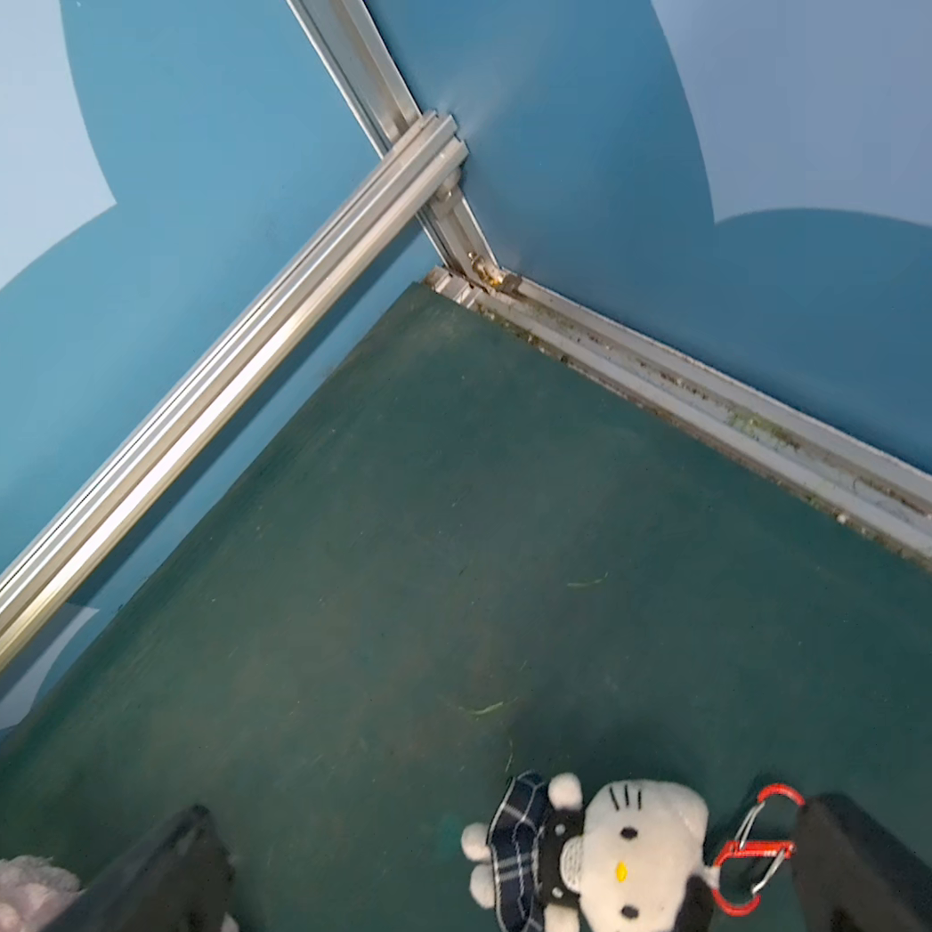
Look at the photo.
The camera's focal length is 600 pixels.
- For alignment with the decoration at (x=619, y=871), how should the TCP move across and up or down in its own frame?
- right 0.044 m; down 0.140 m
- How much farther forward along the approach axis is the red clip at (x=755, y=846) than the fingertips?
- approximately 0.104 m
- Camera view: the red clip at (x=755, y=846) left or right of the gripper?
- right
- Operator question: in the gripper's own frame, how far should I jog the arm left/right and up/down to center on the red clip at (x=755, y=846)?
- right 0.104 m; down 0.146 m
